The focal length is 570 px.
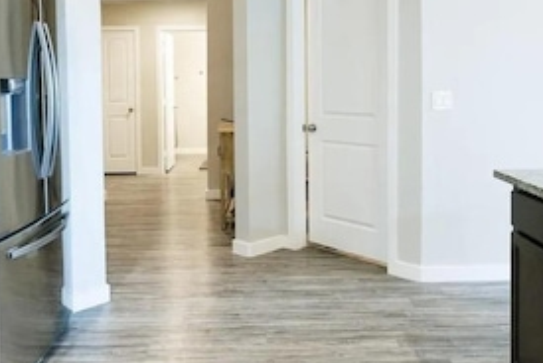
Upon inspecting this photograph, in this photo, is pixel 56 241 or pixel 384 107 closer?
pixel 56 241

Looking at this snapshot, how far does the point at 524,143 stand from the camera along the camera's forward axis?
3771 millimetres

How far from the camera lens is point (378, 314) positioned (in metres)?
3.37

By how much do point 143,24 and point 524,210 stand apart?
695 centimetres

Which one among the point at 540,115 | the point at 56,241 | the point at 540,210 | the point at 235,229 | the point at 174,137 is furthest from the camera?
the point at 174,137

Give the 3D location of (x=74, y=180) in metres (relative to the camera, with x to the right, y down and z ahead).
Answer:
(-1.15, -0.02, 3.35)

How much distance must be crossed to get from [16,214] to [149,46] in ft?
20.4

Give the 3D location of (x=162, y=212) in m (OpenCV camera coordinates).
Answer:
(-1.12, 0.28, 5.99)

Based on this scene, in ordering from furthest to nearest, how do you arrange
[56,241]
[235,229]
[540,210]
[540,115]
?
[235,229], [540,115], [56,241], [540,210]

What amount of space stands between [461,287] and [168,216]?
120 inches

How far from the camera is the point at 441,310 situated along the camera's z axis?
3417 mm

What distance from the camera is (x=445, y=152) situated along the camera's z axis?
3788 millimetres

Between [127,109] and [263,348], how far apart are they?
19.7 ft

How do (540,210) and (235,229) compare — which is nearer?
(540,210)

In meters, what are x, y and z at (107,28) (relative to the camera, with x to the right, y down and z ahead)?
(-2.41, -2.27, 8.13)

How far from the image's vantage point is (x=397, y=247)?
158 inches

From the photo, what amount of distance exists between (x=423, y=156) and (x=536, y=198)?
1600 millimetres

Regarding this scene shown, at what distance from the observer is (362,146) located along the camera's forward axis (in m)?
4.25

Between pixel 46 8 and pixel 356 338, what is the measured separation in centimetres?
226

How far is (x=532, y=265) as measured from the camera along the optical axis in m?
2.27

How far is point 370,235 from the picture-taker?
14.1ft

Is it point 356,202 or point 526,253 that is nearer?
point 526,253

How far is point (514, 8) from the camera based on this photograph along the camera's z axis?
363 cm
